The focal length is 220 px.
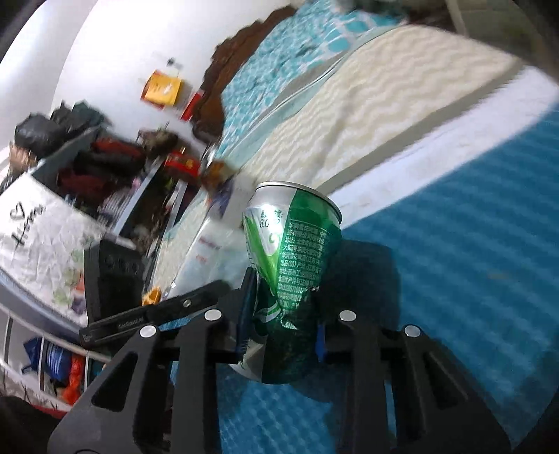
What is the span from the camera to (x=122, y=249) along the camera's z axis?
205 millimetres

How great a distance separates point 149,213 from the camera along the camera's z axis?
5.529 feet

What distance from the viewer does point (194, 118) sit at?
6.861 feet

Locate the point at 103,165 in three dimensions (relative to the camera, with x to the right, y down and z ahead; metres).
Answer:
(-1.602, -0.547, 1.439)

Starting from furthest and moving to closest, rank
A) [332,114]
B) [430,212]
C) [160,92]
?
1. [160,92]
2. [332,114]
3. [430,212]

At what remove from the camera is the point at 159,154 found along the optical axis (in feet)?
6.477

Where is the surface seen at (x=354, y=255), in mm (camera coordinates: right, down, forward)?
(50, 20, 137)

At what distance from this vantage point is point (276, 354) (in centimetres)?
8.5

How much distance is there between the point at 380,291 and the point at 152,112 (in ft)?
8.942

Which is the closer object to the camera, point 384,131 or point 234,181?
point 384,131

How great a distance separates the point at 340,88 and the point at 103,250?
373mm

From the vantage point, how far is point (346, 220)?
0.518 feet

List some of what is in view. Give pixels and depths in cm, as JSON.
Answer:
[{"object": "dented green can", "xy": [293, 258], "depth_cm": 9.4}]

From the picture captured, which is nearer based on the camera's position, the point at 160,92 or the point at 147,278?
the point at 147,278

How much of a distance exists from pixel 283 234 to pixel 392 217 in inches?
3.02

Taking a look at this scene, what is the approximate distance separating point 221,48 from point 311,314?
2.485m

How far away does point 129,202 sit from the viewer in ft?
4.795

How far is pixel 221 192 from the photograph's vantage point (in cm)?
30.2
